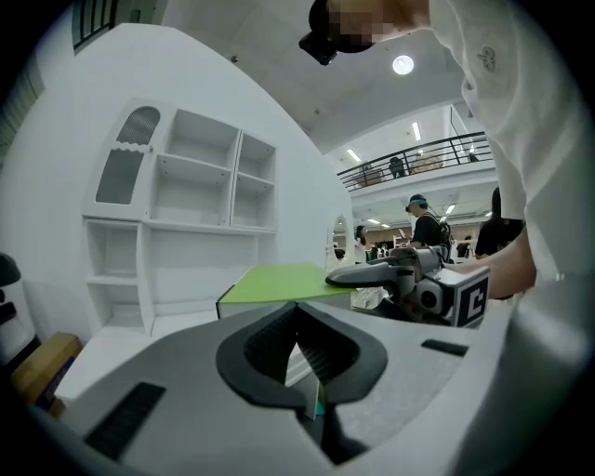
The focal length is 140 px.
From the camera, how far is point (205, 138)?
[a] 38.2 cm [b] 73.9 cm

b

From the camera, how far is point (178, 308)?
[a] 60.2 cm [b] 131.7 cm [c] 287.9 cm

a

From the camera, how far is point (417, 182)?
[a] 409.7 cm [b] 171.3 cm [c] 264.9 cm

c

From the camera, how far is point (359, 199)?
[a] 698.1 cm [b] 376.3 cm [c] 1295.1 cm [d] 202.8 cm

b

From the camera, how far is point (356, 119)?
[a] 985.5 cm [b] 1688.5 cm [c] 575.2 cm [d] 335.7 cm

d

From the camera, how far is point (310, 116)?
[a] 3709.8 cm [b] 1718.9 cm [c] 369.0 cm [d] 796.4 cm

c

